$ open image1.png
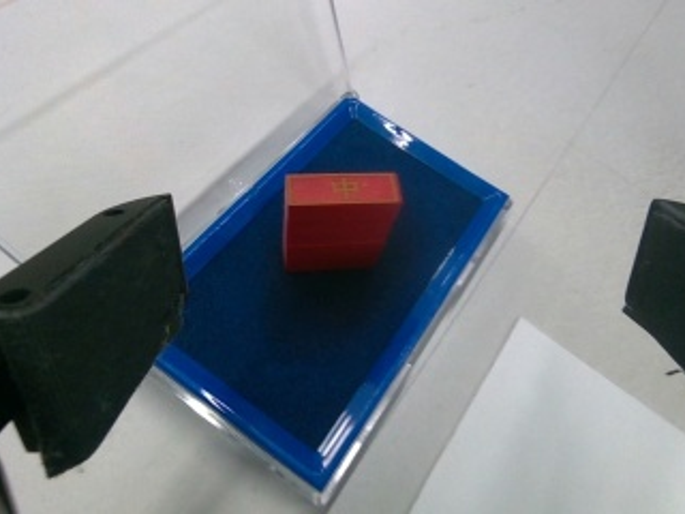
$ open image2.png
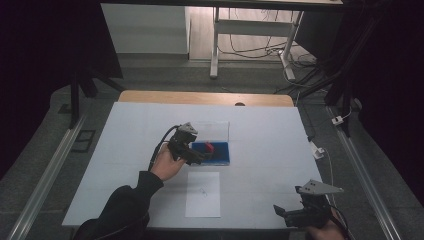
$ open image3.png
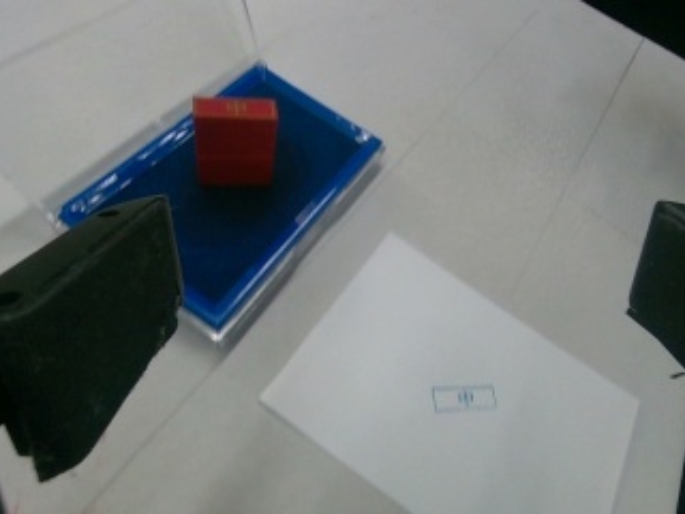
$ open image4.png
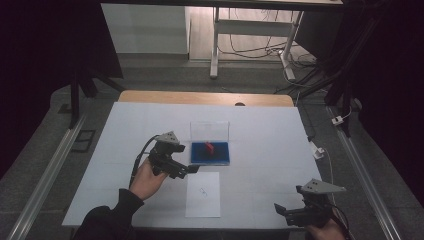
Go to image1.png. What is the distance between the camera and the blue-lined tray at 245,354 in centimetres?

14.7 cm from the camera.

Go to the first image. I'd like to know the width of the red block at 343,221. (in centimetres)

I'd say 3.3 cm.

